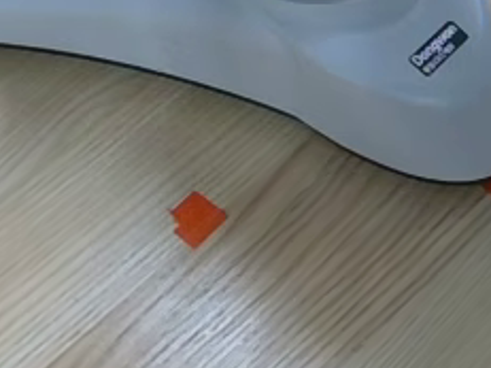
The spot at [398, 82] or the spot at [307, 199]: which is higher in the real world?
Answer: spot at [398, 82]
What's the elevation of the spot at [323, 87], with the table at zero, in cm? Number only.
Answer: 4.9
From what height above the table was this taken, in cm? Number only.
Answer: 30.1
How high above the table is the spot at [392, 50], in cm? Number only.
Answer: 5.8
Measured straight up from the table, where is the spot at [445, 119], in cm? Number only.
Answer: 4.3
